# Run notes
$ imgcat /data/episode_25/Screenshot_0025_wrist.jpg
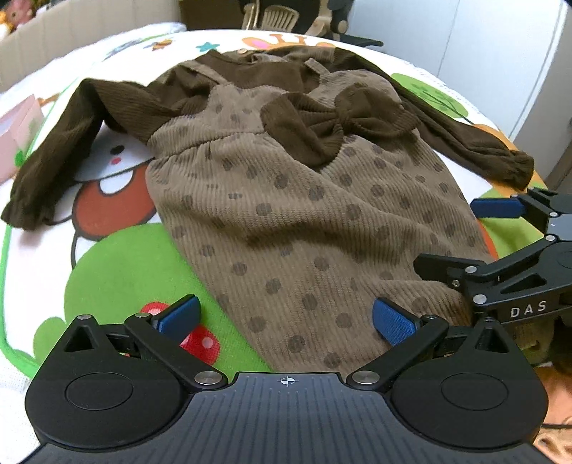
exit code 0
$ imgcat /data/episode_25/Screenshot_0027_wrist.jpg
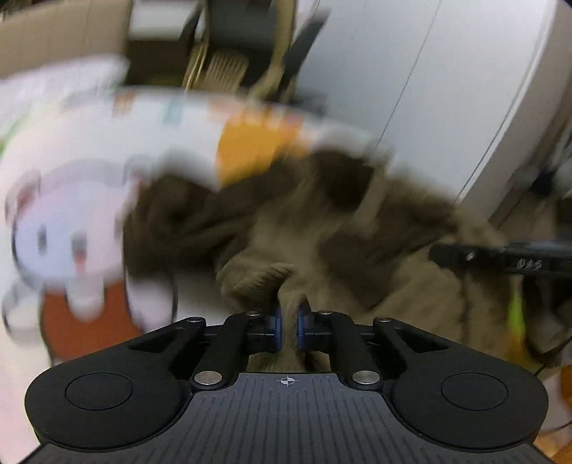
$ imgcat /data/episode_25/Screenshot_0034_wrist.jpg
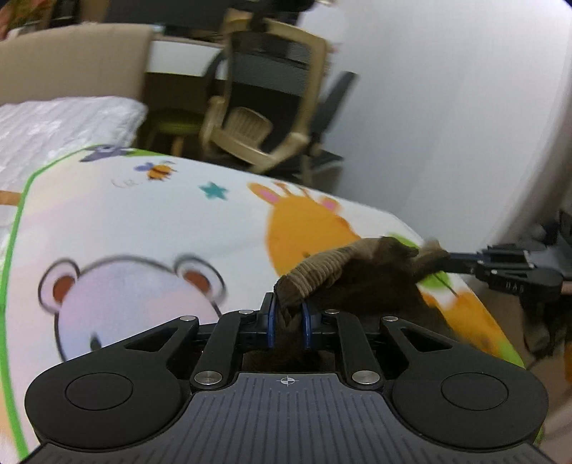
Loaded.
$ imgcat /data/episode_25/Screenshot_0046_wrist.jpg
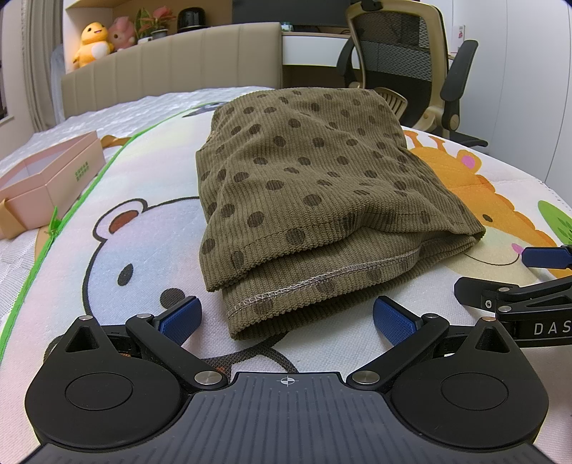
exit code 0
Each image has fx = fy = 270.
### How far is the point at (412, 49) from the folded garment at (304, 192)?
83.5cm.

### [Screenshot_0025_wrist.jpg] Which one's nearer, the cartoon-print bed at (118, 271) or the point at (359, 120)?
The cartoon-print bed at (118, 271).

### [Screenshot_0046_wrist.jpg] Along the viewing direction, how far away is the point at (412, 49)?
62.0cm.

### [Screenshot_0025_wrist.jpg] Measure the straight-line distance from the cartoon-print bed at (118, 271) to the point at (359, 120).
21.4cm.

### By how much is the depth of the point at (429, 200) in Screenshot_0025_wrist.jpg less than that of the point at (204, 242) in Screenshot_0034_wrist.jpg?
14.2cm.

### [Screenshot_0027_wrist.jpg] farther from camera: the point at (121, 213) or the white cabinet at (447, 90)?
The white cabinet at (447, 90).

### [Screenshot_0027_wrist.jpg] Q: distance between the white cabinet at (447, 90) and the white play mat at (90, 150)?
89.0cm.

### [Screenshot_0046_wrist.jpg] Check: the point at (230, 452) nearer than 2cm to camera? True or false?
False.

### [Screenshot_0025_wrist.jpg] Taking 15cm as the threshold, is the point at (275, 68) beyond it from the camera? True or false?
True.

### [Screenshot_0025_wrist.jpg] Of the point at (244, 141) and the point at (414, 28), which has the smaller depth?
The point at (244, 141).

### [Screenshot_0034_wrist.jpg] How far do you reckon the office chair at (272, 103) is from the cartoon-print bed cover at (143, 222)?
70.8cm.

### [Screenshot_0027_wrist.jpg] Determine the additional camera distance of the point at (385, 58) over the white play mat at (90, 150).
49.9cm.

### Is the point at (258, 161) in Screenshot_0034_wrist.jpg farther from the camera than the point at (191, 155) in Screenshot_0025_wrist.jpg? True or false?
True.

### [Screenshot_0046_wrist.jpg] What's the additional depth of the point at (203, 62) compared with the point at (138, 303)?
86.4cm.

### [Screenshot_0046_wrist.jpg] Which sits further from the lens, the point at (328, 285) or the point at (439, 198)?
The point at (439, 198).

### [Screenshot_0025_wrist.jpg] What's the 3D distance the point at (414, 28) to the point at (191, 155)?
107.7cm.

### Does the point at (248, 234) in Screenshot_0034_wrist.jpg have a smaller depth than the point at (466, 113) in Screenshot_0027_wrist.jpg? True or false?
True.

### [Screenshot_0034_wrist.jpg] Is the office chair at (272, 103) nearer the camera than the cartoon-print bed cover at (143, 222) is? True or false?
False.

